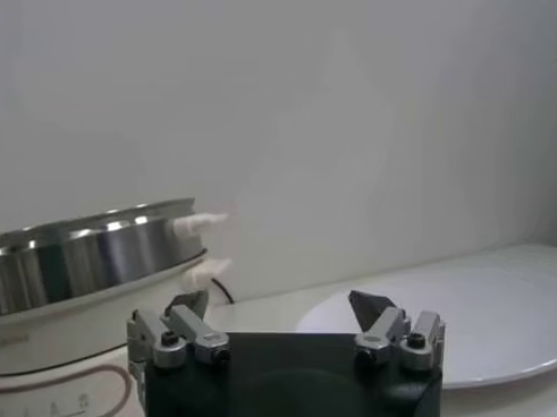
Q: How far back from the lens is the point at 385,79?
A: Roughly 0.734 m
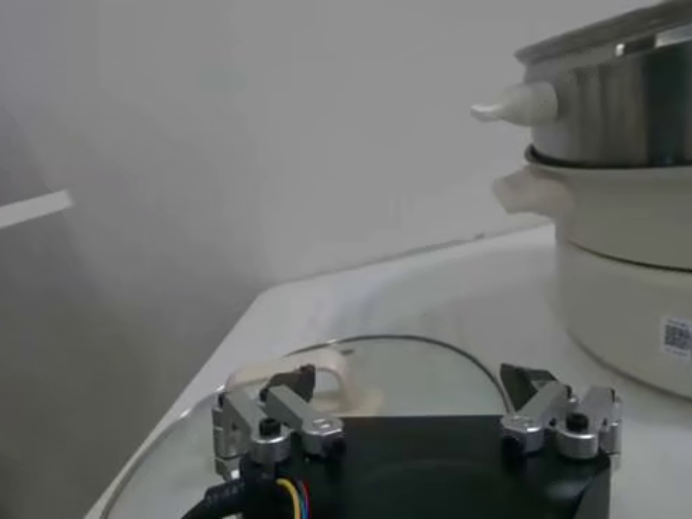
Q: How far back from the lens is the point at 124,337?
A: Roughly 0.787 m
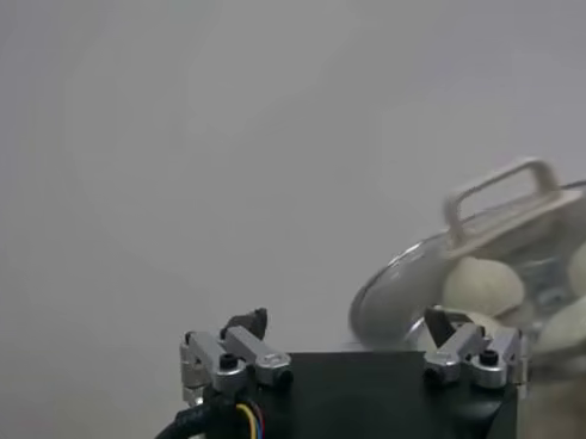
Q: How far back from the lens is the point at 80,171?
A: Roughly 0.563 m
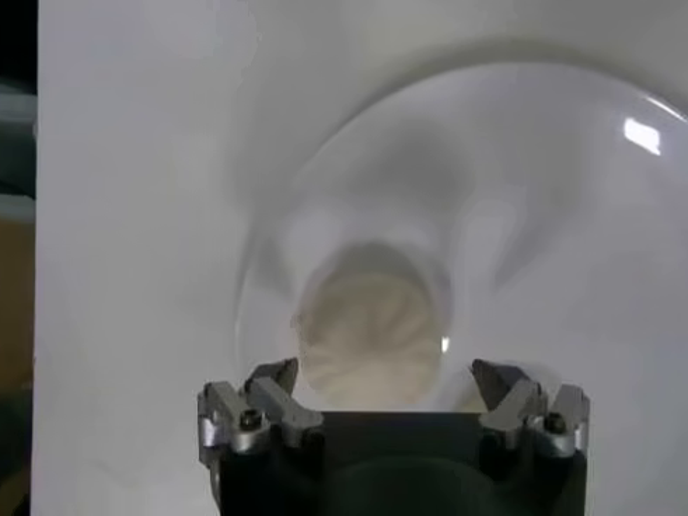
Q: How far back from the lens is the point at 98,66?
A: Roughly 0.279 m
